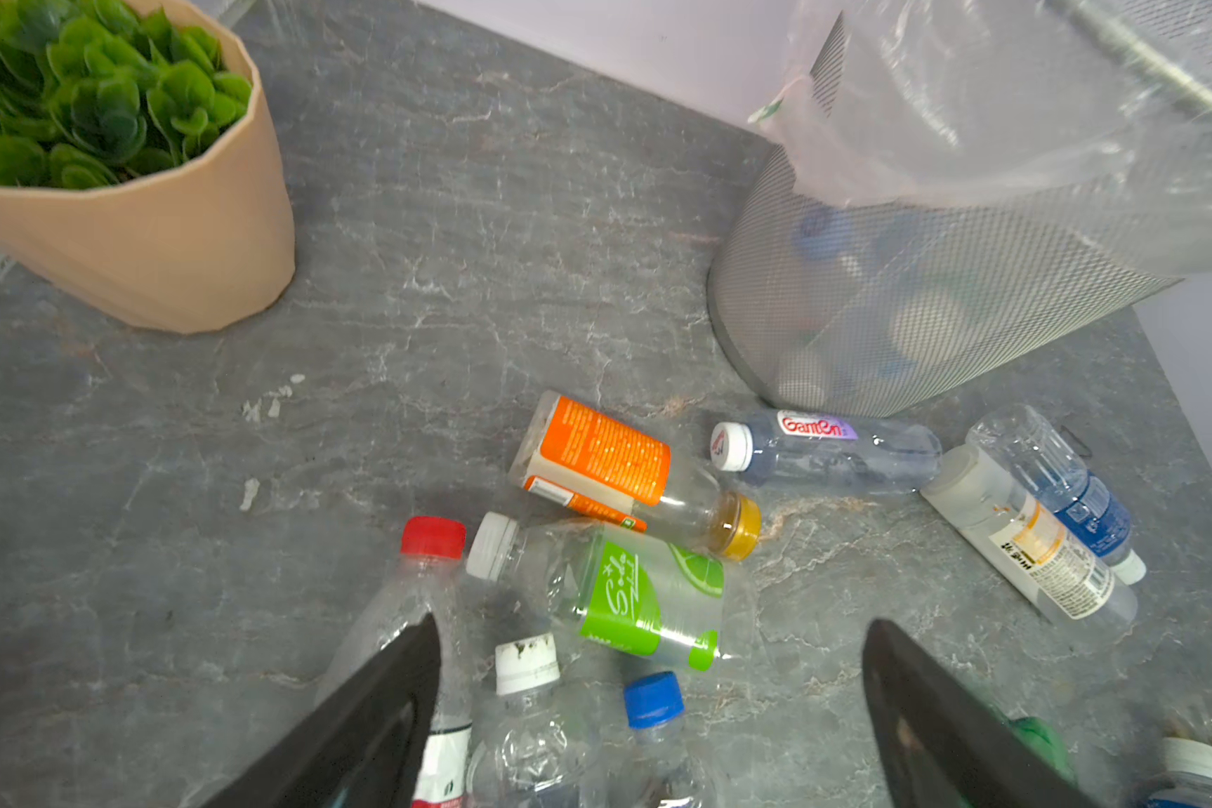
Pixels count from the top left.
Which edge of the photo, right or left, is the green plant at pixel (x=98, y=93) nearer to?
Left.
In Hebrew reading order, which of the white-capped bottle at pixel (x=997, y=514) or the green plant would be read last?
The green plant.
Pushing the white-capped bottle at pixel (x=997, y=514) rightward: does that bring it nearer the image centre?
No.
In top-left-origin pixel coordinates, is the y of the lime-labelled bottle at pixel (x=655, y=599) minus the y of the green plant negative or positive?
Positive.
